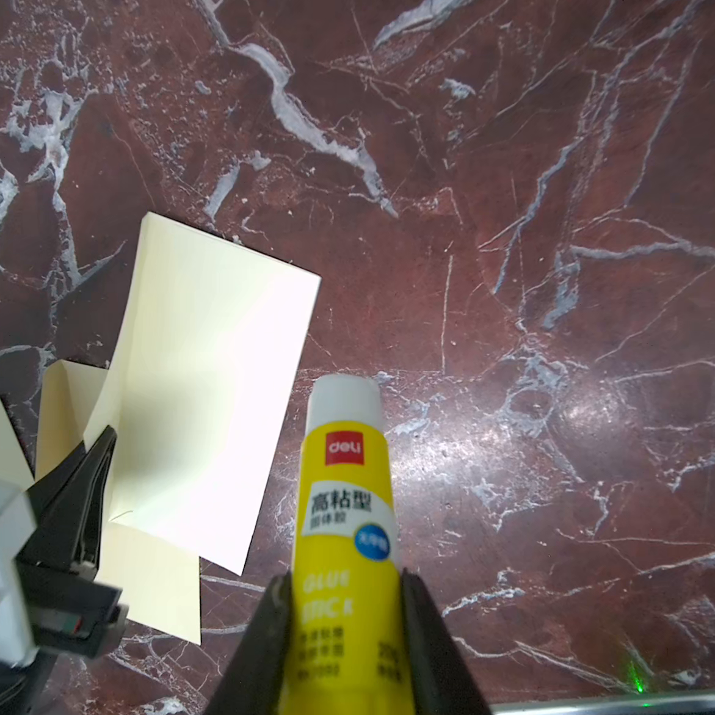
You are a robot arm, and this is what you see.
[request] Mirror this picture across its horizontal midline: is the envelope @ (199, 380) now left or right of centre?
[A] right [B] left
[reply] [B]
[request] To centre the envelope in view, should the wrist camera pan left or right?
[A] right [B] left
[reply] [B]
